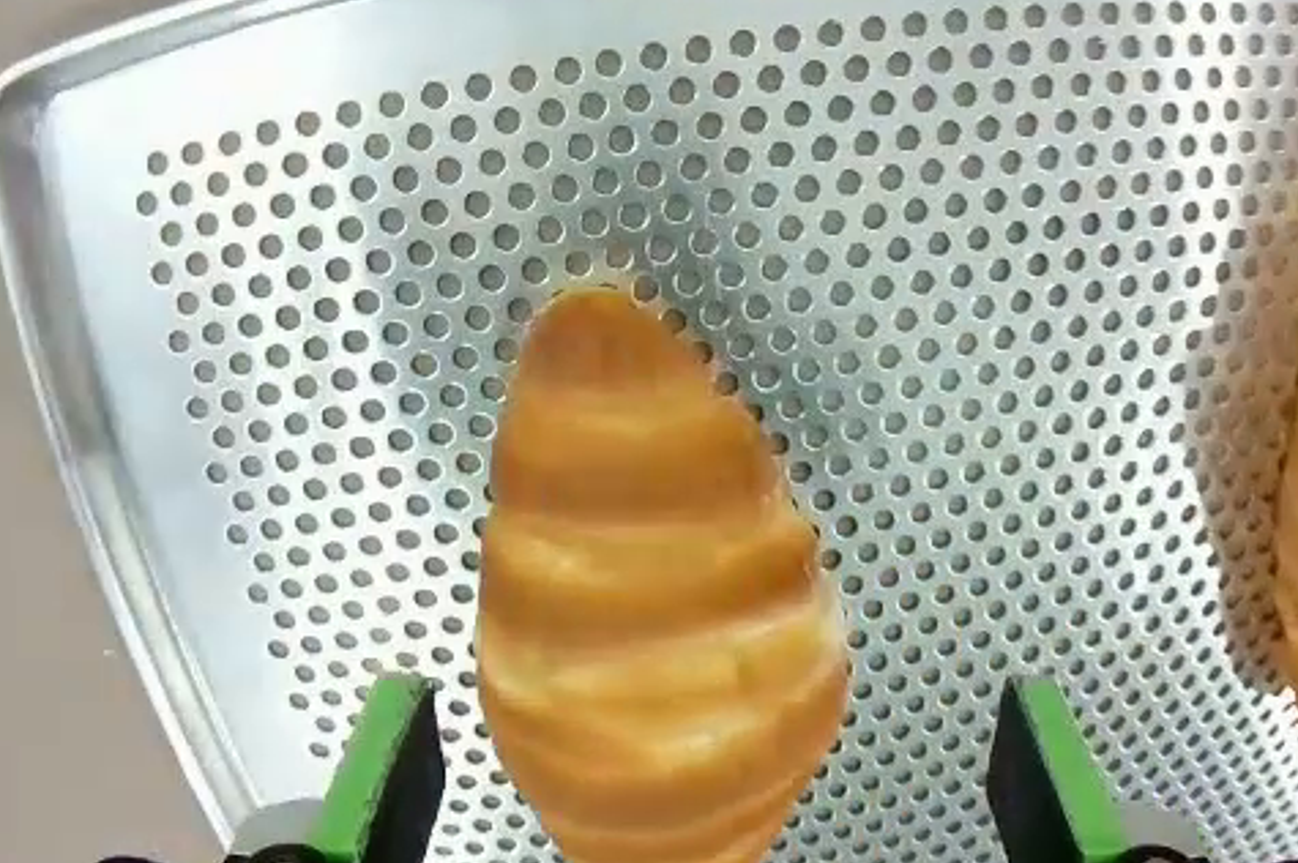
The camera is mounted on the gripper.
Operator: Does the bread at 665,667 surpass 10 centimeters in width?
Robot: nope
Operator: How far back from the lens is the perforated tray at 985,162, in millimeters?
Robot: 180 millimeters
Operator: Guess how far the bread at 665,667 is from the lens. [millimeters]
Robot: 157 millimeters
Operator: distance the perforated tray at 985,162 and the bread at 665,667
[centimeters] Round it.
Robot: 11 centimeters
